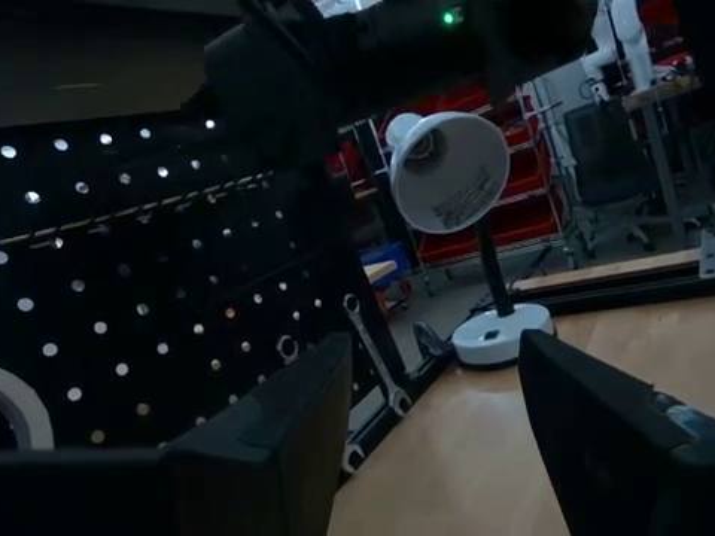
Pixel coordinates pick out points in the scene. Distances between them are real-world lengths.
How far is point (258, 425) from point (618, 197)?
361.3 cm

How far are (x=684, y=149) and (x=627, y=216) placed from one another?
24.56 inches

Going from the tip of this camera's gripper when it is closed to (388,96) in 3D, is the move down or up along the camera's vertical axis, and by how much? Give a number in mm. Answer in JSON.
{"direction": "up", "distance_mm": 112}

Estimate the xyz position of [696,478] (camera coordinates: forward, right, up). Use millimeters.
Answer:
(51, 39, -24)

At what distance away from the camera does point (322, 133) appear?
0.235m

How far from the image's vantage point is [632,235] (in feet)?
10.620

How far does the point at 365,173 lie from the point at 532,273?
1.720 m

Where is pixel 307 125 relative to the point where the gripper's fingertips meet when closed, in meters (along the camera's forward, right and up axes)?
(0.119, -0.042, 0.086)

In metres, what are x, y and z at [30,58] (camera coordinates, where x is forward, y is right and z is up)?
(0.350, -0.224, 0.144)

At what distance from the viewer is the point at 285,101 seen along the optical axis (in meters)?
0.224

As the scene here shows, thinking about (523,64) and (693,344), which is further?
(693,344)

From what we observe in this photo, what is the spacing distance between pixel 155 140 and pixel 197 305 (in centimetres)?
13.9

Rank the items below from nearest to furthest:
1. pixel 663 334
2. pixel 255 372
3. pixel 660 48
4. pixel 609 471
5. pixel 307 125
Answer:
pixel 609 471 → pixel 307 125 → pixel 255 372 → pixel 663 334 → pixel 660 48

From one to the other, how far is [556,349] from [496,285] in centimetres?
53.5

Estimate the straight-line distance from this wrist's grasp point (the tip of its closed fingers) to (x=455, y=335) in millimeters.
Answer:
510

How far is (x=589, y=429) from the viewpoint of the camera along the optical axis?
0.075 metres

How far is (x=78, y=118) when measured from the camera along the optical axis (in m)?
0.373

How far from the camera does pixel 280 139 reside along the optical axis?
9.00 inches

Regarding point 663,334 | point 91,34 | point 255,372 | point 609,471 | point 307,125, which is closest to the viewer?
point 609,471

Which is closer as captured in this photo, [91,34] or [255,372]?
[91,34]

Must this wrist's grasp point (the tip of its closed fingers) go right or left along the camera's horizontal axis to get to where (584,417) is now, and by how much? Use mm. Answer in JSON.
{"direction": "right", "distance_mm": 18}

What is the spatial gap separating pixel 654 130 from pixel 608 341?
2.166 meters

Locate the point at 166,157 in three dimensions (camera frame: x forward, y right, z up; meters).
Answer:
(0.410, -0.156, 0.091)

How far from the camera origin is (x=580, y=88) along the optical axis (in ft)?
10.349

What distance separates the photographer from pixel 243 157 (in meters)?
0.465

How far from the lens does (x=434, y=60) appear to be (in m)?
0.243

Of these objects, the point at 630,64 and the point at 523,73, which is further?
the point at 630,64
